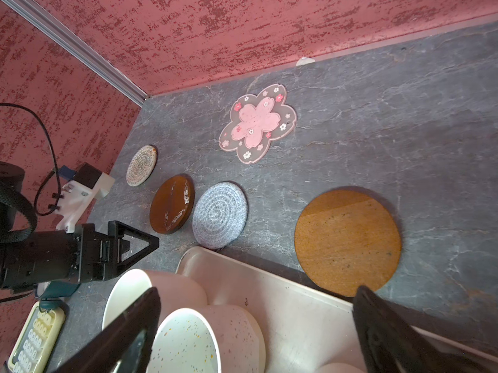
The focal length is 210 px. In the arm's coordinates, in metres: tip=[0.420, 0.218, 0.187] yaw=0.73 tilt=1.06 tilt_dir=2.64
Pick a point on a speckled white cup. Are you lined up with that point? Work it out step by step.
Speckled white cup: at (204, 351)
Where the gripper would land if lowered vertically: (333, 305)
Error right in the picture ≈ -0.155 m
Error up in the picture ≈ -0.048 m
Picture right, in the arm's axes = (cos(yaw), sin(yaw)) = (cos(0.73), sin(0.73)) = (0.745, 0.667)
Picture up, in the arm's axes = (-sin(yaw), cos(yaw)) = (-0.667, 0.745)
Move = error right × picture right + error up × picture up = -0.155 × (0.745, 0.667) + (-0.048) × (-0.667, 0.745) = (-0.083, -0.139) m
New position = tip + move = (0.420, 0.218) + (-0.083, -0.139) = (0.337, 0.079) m
Distance to move = √((-0.083)² + (-0.139)²) = 0.162 m
Lined up (within 0.02 m)? 0.162 ≥ 0.02, so no
